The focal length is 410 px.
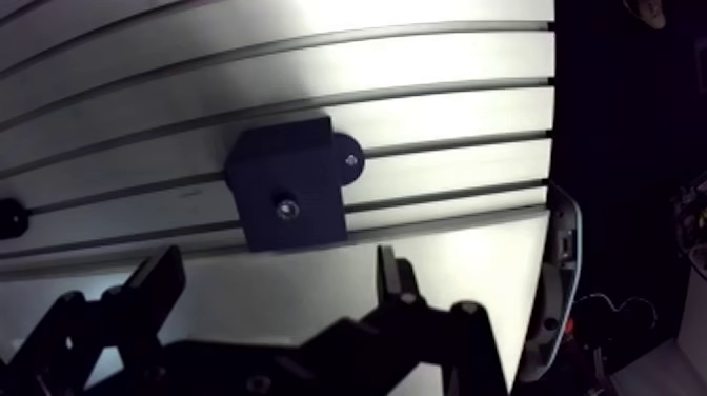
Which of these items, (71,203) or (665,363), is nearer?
(71,203)

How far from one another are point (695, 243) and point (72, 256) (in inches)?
88.31

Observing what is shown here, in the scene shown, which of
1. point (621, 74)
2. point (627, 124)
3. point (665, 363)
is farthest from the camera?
point (665, 363)

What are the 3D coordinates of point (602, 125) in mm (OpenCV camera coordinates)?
(965, -318, 1296)

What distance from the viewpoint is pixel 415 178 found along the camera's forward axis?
352mm

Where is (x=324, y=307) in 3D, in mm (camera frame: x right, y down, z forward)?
(-26, 101, 408)

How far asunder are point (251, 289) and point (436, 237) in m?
0.19

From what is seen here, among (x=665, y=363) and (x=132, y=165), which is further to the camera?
(x=665, y=363)

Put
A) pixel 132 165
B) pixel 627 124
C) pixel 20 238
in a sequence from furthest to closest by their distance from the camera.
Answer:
1. pixel 627 124
2. pixel 20 238
3. pixel 132 165

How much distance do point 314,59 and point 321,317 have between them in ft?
0.85

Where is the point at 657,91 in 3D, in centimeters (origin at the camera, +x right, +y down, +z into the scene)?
(124.2, -47.6, 122.5)

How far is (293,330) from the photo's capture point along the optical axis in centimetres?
42.2

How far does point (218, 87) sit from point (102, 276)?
239 millimetres

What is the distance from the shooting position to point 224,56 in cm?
29.4

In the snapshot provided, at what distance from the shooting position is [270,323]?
41.6 cm

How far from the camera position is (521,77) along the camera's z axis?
12.18 inches

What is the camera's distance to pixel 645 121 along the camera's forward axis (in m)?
1.29

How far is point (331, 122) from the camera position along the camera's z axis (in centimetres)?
30.5

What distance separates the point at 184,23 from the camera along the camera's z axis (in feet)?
0.89

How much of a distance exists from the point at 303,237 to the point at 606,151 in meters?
1.51

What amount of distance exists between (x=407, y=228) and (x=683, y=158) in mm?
1809

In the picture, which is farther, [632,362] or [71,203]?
[632,362]

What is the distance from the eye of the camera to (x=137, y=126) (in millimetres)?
310
